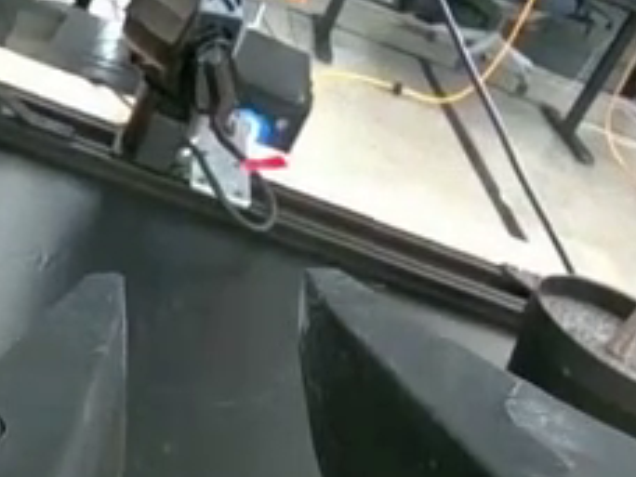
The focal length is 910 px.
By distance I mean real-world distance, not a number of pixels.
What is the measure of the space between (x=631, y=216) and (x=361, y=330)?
4016 millimetres

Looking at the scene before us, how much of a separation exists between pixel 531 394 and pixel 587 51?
4.681 m

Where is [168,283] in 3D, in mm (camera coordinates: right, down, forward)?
(-103, 30, 612)

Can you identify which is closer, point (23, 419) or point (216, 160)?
point (23, 419)

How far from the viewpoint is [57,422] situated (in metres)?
0.068

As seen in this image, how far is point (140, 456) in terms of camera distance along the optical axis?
1.520ft

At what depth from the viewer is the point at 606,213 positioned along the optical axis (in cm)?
383.5

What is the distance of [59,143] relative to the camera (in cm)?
67.6

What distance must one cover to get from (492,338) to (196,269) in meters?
0.246

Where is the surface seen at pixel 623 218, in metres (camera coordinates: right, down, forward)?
(1.170, -0.088, 3.838)

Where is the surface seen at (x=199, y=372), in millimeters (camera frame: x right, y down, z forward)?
(-73, 80, 546)

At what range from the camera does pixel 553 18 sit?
14.523 ft

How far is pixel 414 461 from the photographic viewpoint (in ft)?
0.254

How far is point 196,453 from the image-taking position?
484 millimetres

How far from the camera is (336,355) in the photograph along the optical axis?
0.304 ft

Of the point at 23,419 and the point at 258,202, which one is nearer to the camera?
the point at 23,419

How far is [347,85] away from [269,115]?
1.763m

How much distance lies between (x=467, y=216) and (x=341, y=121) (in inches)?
25.55

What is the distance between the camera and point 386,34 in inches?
179.13

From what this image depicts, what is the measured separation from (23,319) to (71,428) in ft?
1.546
